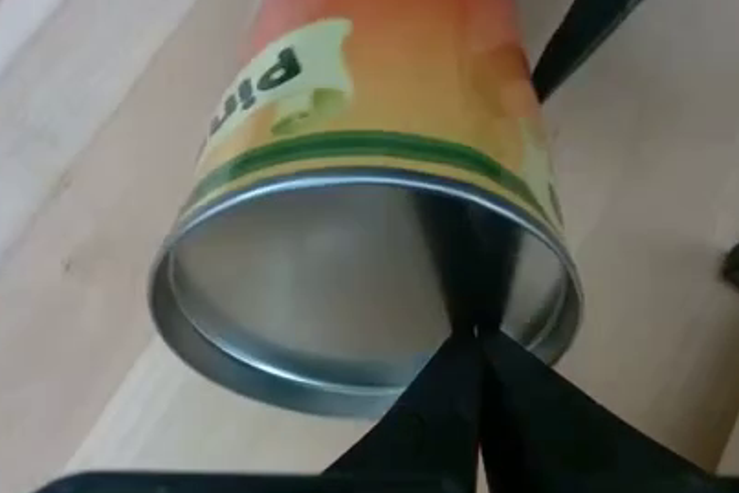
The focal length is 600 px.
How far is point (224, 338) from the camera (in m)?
0.12
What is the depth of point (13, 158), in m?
0.17
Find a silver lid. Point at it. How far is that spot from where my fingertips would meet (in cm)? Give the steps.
Where the fingertips would meet: pixel (472, 351), depth ≈ 11.0 cm
Silver lid: pixel (352, 317), depth ≈ 11.6 cm
Ahead = object depth - fingertip depth = 11.6 - 11.0 = 0.6 cm
Right of the fingertips ≈ -2.3 cm
Down from the fingertips ≈ -0.5 cm
Total distance = √(ahead² + right² + down²) = √(0.6² + (-2.3)² + (-0.5)²) = 2.4 cm
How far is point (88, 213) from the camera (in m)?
0.17
